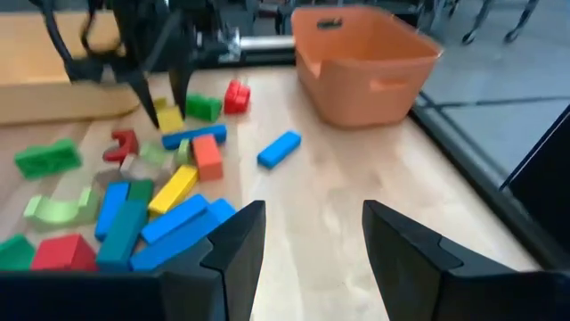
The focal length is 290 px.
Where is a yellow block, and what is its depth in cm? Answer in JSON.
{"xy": [175, 191], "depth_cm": 34.7}
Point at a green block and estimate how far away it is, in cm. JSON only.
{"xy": [42, 160], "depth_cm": 37.4}
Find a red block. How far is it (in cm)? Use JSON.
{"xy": [64, 254], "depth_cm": 23.5}
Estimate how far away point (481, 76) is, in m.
2.469
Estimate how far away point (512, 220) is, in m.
0.327
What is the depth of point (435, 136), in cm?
44.2
